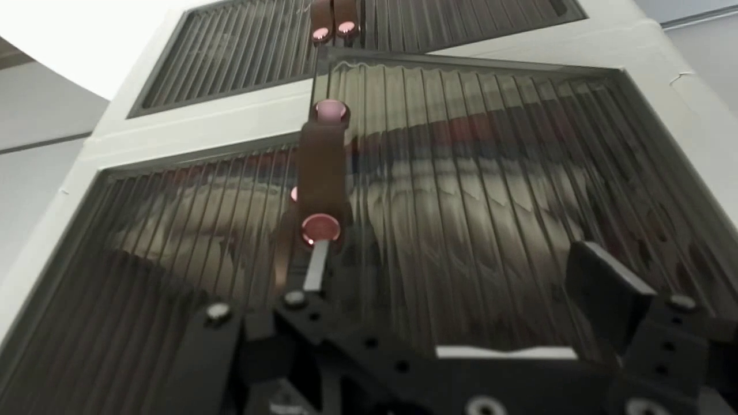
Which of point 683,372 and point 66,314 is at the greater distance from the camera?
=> Point 66,314
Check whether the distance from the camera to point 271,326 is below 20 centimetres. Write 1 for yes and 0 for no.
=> 1
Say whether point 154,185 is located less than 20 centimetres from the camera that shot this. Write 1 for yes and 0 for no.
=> 0
